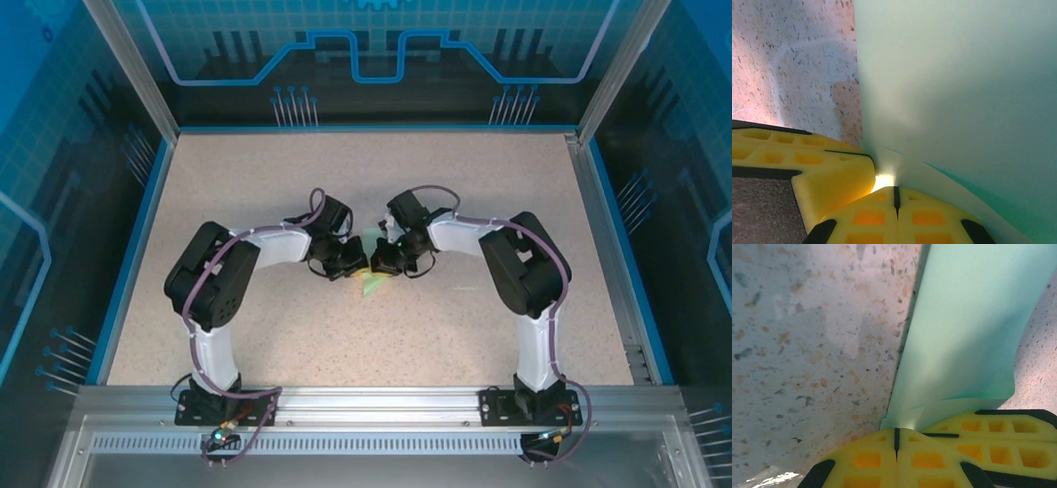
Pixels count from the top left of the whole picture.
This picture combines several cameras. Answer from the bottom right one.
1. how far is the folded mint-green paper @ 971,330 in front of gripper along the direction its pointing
About 2.4 cm.
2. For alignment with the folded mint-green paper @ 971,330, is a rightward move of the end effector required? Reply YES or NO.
YES
